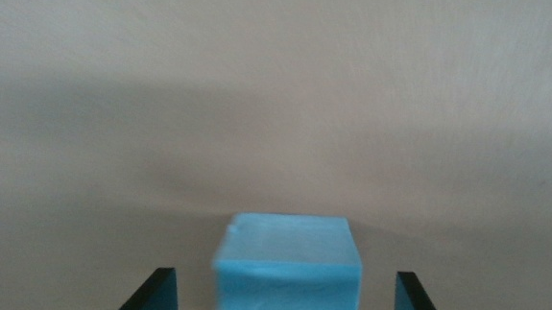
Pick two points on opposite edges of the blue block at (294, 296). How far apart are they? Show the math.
Physical size ~ 5.7 cm
Opposite edges: (218, 296), (358, 296)
Apparent size = 358 - 218 = 140 px
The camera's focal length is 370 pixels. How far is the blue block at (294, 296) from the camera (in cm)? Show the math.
Depth = focal length * physical size / apparent size = 370 * 5.7 / 140 = 15.1 cm
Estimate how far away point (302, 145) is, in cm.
19.8
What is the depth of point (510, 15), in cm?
18.8
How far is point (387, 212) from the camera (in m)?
0.21
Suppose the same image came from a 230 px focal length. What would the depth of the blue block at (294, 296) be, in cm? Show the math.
Depth = focal length * physical size / apparent size = 230 * 5.7 / 140 = 9.4 cm
